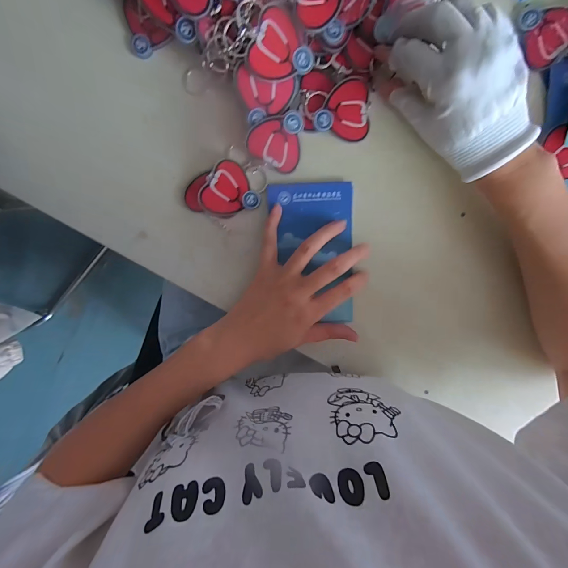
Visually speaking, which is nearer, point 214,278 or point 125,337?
point 214,278

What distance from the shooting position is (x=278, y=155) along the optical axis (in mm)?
277

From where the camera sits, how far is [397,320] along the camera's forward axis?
0.31 metres

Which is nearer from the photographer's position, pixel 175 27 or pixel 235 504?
pixel 235 504

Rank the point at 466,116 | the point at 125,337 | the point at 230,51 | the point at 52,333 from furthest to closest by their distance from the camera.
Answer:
the point at 125,337 > the point at 52,333 > the point at 230,51 > the point at 466,116

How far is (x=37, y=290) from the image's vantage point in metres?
1.06

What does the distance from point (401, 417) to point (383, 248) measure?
0.531 feet

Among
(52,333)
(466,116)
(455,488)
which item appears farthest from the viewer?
(52,333)

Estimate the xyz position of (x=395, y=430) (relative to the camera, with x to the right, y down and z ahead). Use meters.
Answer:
(0.078, 0.103, 0.208)

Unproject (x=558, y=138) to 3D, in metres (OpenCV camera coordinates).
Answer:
(0.250, -0.132, 0.272)

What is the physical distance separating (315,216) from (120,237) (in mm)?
194

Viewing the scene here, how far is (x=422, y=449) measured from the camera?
7.72 inches

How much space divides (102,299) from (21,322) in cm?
30.7

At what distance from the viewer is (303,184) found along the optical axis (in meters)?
0.29

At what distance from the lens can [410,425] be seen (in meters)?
0.21

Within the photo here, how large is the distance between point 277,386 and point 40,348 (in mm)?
1058

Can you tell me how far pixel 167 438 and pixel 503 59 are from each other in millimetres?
385

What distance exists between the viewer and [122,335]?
3.801ft

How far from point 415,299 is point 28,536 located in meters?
0.37

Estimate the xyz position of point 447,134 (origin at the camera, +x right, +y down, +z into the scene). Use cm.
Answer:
(13.0, -11.8, 23.5)

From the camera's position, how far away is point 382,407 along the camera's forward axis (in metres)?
0.23

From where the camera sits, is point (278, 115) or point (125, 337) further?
point (125, 337)

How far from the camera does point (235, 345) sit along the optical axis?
0.902ft
